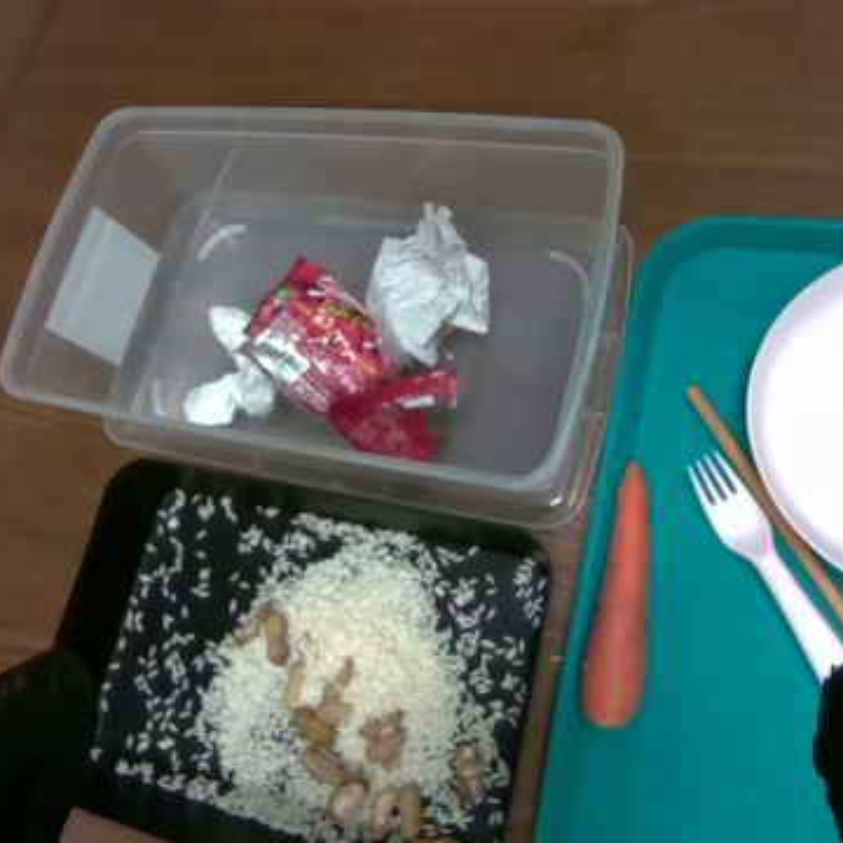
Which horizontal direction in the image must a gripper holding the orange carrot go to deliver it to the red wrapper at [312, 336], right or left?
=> left
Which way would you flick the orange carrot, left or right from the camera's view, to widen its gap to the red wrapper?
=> right
